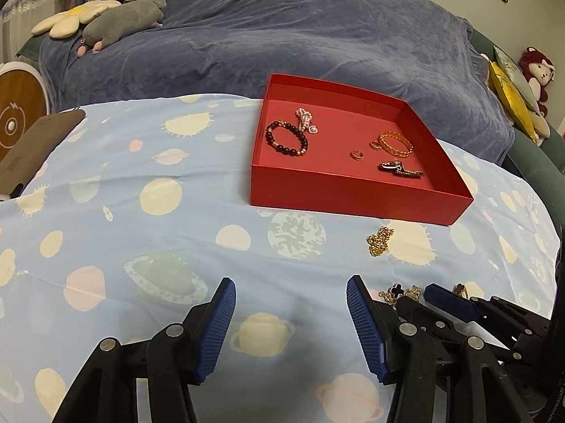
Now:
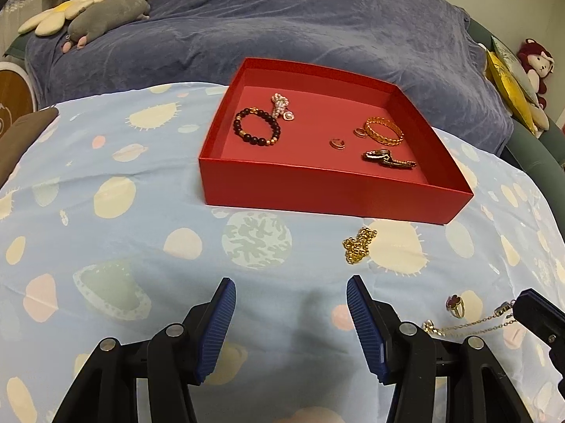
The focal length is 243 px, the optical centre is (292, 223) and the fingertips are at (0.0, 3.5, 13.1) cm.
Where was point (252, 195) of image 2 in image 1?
[290, 198]
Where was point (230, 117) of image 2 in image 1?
[263, 129]
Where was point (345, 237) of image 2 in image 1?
[368, 234]
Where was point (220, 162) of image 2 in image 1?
[266, 168]
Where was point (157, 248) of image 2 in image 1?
[209, 241]
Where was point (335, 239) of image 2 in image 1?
[360, 236]
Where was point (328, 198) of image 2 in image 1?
[354, 201]
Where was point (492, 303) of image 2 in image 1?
[492, 293]
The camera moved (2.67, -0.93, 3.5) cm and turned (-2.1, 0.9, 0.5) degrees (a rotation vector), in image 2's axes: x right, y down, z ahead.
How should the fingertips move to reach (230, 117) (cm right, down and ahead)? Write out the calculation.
Same point in image 1: (263, 129)
Lens distortion: too large to triangulate
Depth by eye ≈ 24.3 cm
Right of the camera ≈ -6.9 cm
Down from the camera ≈ -11.6 cm
From the fingertips = (right, down, depth) − fingertips = (-6.9, -11.6, 24.3) − (0.0, 3.5, 13.1) = (-6.9, -15.1, 11.2) cm
Between the fingers? no
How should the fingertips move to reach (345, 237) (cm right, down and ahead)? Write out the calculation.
Same point in image 1: (368, 234)
Lens distortion: too large to triangulate
Depth by eye ≈ 19.3 cm
Right of the camera = (x − centre x) × depth ÷ focal length = (345 − 292) × 19.3 ÷ 243 = 4.2 cm
Down from the camera = (y − centre y) × depth ÷ focal length = (237 − 223) × 19.3 ÷ 243 = 1.1 cm
From the fingertips = (right, down, depth) − fingertips = (4.2, 1.1, 19.3) − (0.0, 3.5, 13.1) = (4.2, -2.4, 6.2) cm
Between the fingers? no
